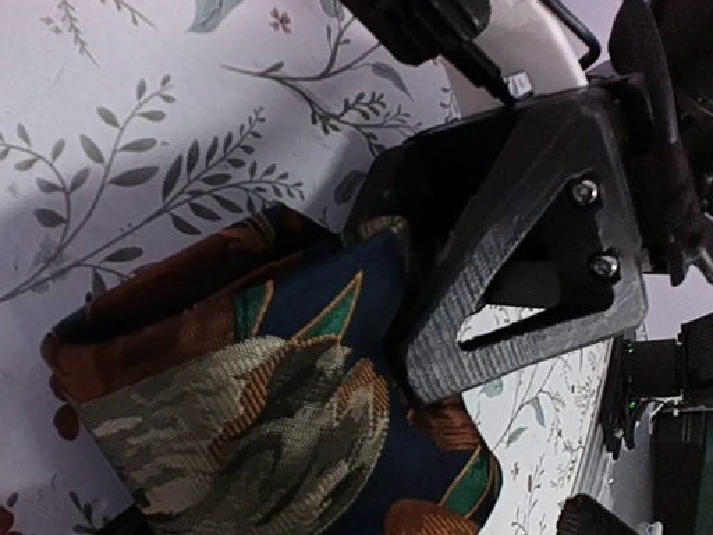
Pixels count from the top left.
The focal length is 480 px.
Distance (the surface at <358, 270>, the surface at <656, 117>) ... 4 inches
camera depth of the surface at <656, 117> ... 4 inches
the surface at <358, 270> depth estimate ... 3 inches
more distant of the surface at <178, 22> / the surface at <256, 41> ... the surface at <256, 41>
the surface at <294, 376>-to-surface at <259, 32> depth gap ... 3 inches
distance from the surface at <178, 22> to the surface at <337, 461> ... 5 inches
